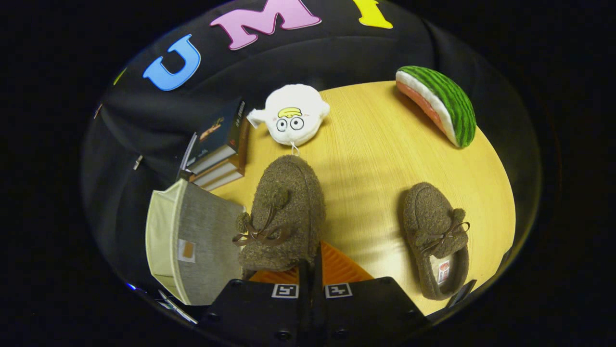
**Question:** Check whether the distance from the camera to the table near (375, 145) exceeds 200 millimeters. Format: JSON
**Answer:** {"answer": true}

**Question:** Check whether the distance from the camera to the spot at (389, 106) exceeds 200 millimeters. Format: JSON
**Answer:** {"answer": true}

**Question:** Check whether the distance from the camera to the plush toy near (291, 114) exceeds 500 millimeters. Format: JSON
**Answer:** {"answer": false}

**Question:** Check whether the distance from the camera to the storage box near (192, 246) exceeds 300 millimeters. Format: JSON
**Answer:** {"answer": false}

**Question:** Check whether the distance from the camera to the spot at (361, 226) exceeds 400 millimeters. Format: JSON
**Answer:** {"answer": false}

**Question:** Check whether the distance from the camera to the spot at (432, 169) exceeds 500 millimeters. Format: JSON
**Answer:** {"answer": false}

